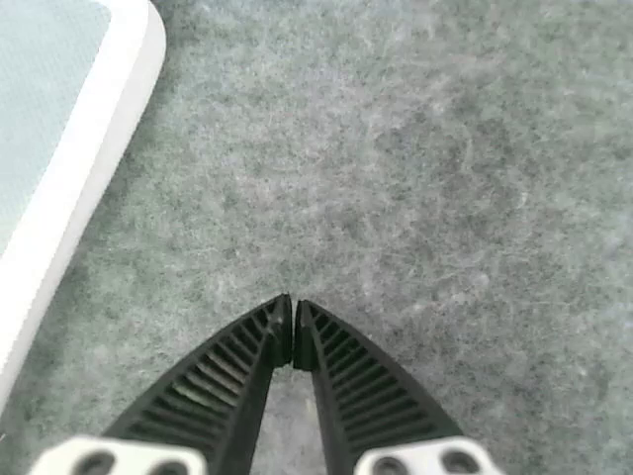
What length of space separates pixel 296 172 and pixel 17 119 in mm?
99

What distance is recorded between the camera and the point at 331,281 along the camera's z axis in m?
0.137

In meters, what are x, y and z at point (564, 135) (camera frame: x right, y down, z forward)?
(0.072, -0.031, 0.134)

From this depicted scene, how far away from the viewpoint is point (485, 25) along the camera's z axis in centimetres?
14.0

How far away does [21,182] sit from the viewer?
150mm

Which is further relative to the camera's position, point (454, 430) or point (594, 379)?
point (594, 379)

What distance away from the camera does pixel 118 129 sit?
13.4 cm

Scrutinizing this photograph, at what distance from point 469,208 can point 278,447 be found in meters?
0.092

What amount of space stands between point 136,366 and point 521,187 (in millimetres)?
131

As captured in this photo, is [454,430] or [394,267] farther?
[394,267]

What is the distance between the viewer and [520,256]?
0.433 feet

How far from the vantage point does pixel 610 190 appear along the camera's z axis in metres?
0.131

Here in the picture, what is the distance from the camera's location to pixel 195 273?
0.465 ft

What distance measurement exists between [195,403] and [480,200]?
0.096 m

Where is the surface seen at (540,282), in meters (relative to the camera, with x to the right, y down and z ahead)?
(0.063, 0.013, 0.131)

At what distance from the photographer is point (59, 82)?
152mm

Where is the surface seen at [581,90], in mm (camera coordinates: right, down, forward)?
(77, -44, 135)

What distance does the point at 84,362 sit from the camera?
143 mm

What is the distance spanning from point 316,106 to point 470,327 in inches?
3.27

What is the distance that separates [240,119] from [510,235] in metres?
0.092

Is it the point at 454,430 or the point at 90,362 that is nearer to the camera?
the point at 454,430
